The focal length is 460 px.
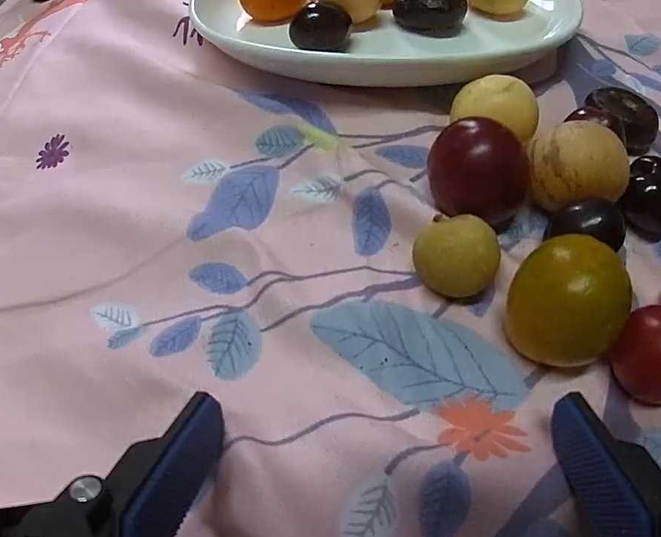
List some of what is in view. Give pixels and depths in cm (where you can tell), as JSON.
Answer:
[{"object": "white oval plate", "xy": [551, 22]}, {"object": "green-yellow fruit", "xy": [568, 298], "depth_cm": 11.2}]

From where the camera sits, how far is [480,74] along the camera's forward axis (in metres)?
0.198

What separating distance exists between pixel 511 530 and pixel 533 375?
0.051m

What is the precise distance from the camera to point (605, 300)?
0.110 metres

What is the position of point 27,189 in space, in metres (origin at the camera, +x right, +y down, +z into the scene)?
(-0.172, -0.044, 0.214)

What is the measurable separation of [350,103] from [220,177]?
0.246 ft

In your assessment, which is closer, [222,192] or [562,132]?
[562,132]

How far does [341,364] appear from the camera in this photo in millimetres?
140

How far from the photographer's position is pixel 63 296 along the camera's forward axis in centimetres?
16.9

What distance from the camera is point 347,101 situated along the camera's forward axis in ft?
0.722

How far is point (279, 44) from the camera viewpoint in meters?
0.253

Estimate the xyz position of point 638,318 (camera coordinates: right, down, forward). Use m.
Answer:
(0.092, 0.015, 0.115)

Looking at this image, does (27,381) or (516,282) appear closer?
(516,282)

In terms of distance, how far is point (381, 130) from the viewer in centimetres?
20.8

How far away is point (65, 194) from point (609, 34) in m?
0.362

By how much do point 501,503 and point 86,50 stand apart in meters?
0.397

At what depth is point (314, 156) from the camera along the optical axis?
0.638ft

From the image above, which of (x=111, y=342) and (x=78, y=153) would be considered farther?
(x=78, y=153)
